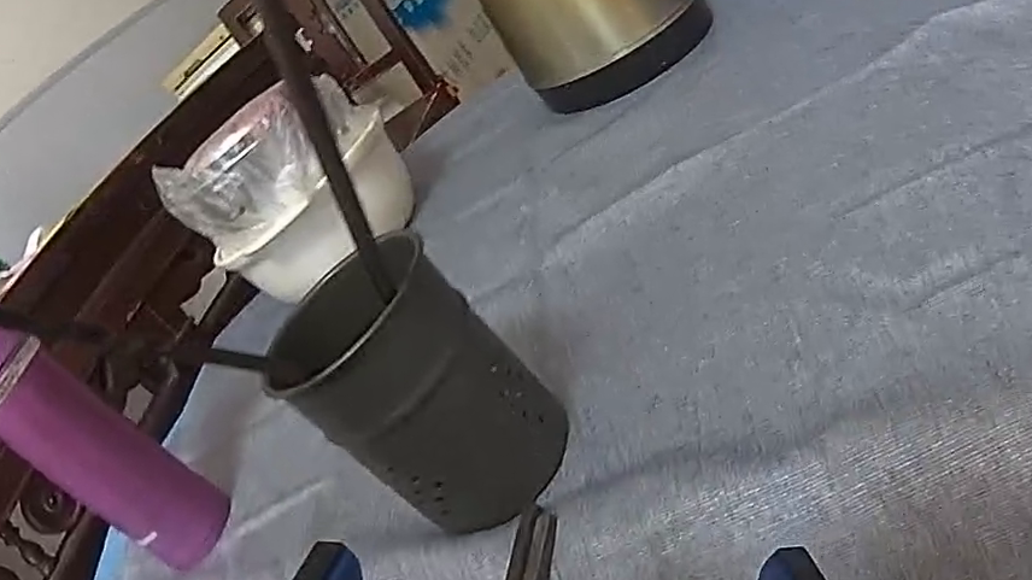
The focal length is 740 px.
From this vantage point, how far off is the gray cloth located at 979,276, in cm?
approx. 22.9 centimetres
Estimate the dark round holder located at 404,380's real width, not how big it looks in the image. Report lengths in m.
approx. 0.069 metres
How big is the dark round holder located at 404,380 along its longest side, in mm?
approx. 123 millimetres
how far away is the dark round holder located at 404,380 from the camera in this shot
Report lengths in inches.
approx. 9.7 inches
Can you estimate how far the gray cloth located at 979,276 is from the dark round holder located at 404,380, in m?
approx. 0.203 metres
